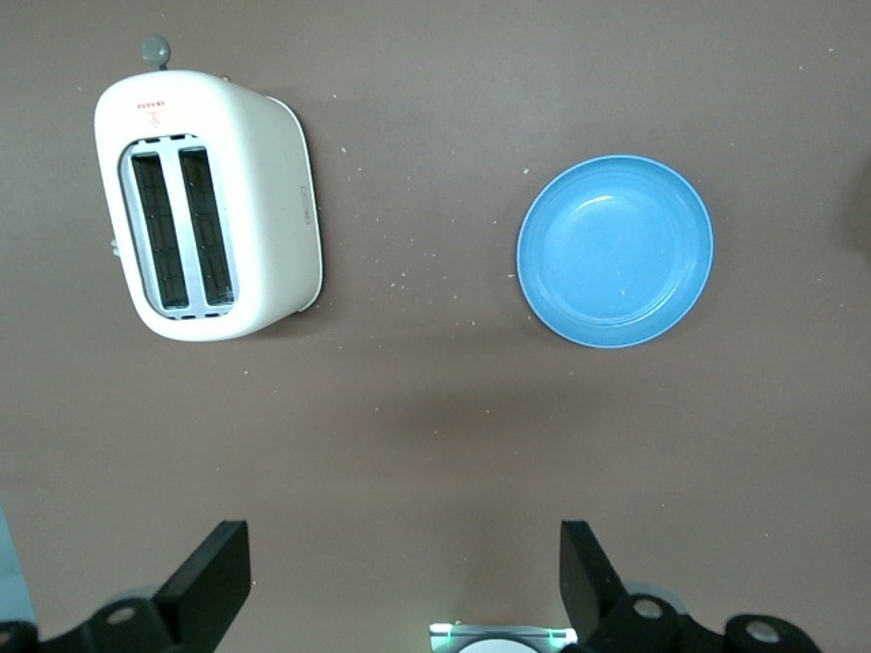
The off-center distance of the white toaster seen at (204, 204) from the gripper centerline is 19 centimeters left.
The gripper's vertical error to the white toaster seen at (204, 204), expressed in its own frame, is 15 centimeters up.
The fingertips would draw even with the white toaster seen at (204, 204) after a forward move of 30 centimeters.
